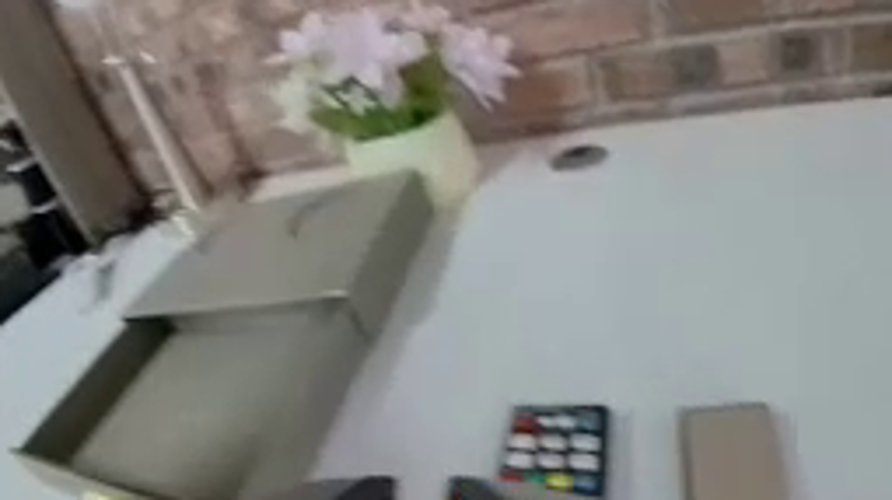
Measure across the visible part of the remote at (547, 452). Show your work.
Physical size ≈ 4.9 cm
Edge pixels: (501, 452), (610, 452)
Size in the image = 610 − 501 = 109 px
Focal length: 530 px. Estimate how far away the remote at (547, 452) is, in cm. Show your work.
Depth = focal length × physical size / size in the image = 530 × 4.9 / 109 = 23.8 cm
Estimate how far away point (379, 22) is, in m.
0.427
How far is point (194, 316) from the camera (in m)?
0.390
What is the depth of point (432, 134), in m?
0.483
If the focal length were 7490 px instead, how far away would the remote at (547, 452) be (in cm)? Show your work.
Depth = focal length × physical size / size in the image = 7490 × 4.9 / 109 = 336.7 cm
